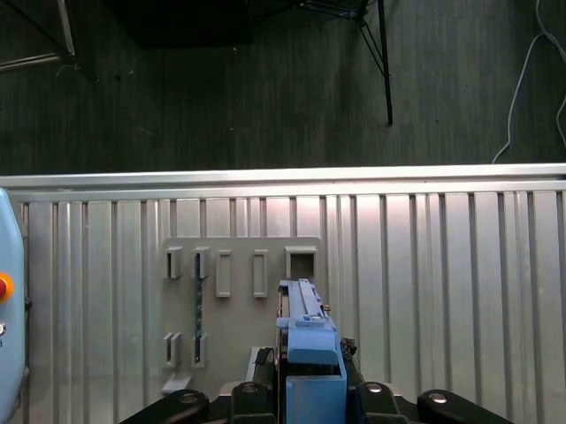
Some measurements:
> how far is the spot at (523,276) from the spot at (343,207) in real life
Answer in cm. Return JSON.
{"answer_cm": 25.7}
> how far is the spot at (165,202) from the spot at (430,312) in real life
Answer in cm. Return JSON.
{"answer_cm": 37.7}
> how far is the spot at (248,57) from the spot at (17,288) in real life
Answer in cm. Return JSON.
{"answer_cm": 112.6}
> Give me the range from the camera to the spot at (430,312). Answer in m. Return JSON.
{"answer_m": 0.459}
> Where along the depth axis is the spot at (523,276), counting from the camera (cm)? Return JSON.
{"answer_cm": 46.0}
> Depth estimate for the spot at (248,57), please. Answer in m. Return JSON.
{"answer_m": 1.296}
